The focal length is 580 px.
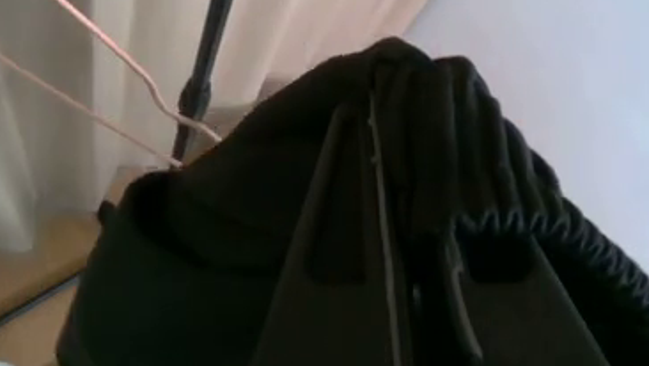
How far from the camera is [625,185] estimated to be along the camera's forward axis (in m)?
1.398

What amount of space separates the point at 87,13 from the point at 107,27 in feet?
0.610

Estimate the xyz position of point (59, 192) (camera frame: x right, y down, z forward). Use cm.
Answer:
(-55.7, 1.8, 125.4)

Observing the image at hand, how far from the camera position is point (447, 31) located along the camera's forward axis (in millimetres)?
1582

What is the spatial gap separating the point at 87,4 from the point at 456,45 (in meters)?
1.106

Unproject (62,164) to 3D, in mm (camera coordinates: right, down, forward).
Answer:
(-496, -37, 1128)

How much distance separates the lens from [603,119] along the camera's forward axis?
135.4 centimetres

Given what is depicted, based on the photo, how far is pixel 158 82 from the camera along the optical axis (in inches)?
42.48

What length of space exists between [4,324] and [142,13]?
2.396ft

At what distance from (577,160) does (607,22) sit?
390mm

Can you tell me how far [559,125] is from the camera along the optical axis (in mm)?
1461

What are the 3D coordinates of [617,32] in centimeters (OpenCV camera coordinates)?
(64.6, -32.8, 121.7)

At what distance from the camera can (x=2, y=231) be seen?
114.4cm

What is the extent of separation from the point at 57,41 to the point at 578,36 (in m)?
1.088

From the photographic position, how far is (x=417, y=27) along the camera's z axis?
5.428 ft

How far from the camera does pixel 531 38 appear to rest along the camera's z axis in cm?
138.7

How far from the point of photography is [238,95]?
132.1 centimetres

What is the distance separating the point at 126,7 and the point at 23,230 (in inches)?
21.39
